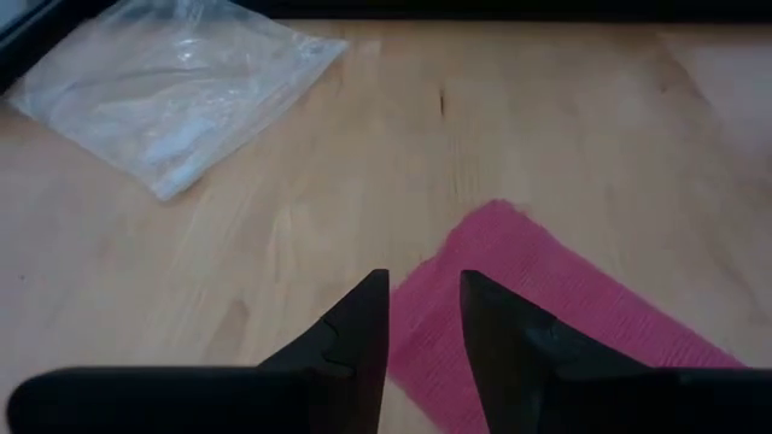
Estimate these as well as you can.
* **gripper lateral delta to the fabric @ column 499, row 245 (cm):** right by 4
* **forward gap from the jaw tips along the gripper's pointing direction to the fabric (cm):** 7
